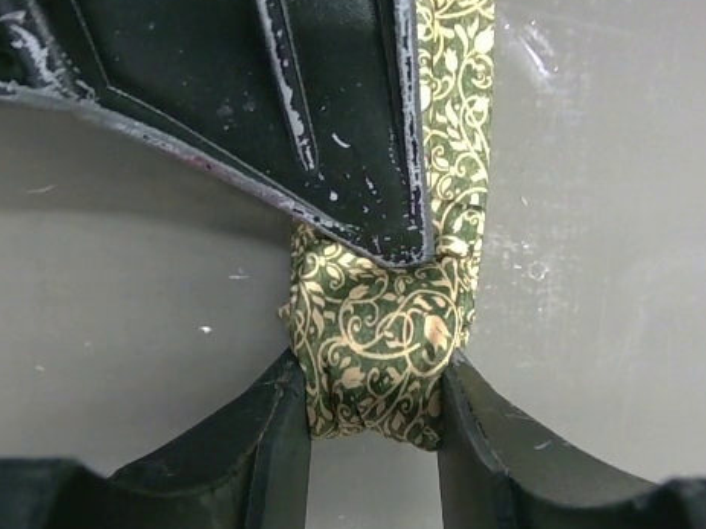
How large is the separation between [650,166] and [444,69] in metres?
0.064

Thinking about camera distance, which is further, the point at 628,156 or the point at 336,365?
the point at 628,156

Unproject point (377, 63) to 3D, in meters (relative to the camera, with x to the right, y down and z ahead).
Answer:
(0.005, -0.038, 0.112)

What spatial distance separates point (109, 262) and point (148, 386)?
0.034 metres

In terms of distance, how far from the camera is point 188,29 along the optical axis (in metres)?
0.106

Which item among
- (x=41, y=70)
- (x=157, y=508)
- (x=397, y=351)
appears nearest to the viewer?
(x=157, y=508)

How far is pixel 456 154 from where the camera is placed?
0.150m

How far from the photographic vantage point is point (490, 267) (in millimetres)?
162

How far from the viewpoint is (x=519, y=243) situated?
0.531 ft

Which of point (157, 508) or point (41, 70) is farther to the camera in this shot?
point (41, 70)

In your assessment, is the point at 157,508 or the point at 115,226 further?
the point at 115,226

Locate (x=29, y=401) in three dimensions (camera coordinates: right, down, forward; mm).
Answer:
(-85, 36, 158)

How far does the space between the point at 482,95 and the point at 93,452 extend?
13.9 centimetres

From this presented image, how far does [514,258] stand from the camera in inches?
6.38

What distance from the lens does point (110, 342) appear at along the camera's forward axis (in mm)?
158

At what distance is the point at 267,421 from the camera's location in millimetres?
95

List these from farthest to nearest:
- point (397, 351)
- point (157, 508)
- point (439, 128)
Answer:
point (439, 128) > point (397, 351) > point (157, 508)

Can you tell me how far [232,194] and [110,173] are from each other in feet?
0.103

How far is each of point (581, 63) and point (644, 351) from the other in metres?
0.082

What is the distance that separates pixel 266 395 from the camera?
0.355 ft

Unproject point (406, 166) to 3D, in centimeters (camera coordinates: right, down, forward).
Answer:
(1.1, -2.0, 12.5)

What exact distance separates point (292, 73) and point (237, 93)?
11 mm

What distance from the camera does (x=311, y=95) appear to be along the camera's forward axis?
4.50 inches
